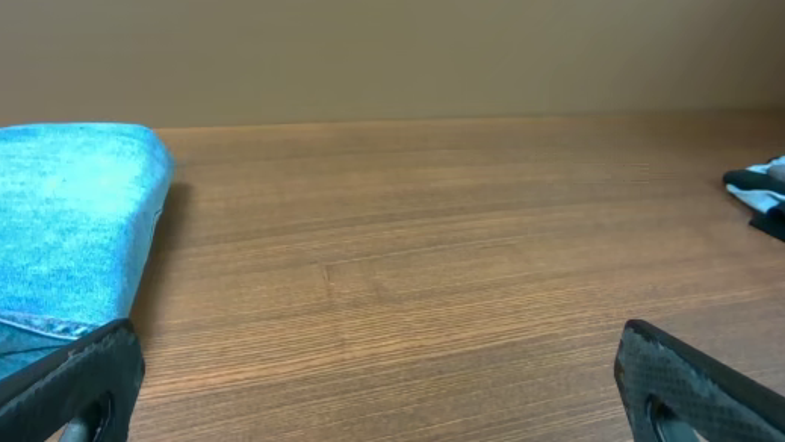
Q: How far left/right must the TCP travel to sit in line with the denim at (x=31, y=200) in inches?
A: 9.6 inches left.
Q: if the hand moves 20 inches straight ahead, does it still fall short of the denim at (x=31, y=200)
Yes or no?
A: No.
